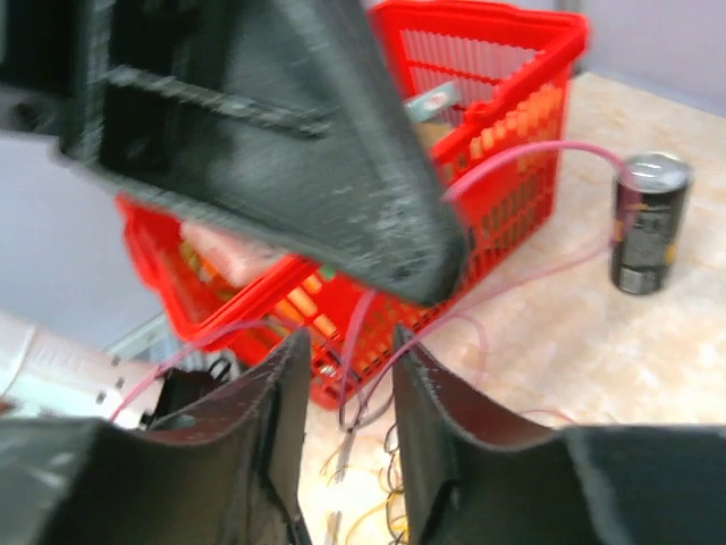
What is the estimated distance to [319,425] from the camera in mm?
98

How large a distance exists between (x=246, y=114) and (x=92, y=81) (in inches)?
1.31

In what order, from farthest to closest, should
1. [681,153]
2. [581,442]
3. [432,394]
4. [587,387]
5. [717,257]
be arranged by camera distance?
[681,153]
[717,257]
[587,387]
[432,394]
[581,442]

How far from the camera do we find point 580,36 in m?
0.38

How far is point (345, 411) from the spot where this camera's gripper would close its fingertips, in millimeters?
383

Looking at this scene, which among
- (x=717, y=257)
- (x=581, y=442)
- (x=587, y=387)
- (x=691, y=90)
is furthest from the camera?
(x=691, y=90)

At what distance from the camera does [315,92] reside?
3.09 inches

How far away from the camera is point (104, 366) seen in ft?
1.30

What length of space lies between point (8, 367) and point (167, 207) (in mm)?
360

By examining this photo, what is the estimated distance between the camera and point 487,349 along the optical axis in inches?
19.47

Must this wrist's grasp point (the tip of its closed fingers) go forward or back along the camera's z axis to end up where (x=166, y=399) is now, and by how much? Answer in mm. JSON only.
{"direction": "forward", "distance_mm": 267}

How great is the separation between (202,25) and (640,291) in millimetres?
492

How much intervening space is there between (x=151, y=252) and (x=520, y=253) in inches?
16.70

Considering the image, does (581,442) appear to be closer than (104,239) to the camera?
Yes

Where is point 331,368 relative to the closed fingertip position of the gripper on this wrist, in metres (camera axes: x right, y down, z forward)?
(-0.028, 0.075, 0.312)

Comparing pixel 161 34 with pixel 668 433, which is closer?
pixel 668 433

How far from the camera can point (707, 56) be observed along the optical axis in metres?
0.57

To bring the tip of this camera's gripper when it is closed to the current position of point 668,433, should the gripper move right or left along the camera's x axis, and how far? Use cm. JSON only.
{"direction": "right", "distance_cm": 2.7}

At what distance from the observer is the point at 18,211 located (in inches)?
21.77

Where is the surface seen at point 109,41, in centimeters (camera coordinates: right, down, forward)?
(-5.0, -4.7, 8.7)

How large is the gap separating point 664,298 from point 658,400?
0.12 metres

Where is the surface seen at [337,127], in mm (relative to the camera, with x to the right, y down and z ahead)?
(-4, -26, 77)

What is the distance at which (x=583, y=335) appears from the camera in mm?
464

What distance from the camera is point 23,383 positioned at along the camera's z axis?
35.4 cm

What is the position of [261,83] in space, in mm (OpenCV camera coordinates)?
(-19, -37, 85)

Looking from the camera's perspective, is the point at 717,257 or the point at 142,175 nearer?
the point at 142,175

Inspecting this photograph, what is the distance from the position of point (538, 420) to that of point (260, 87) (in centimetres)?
43.0
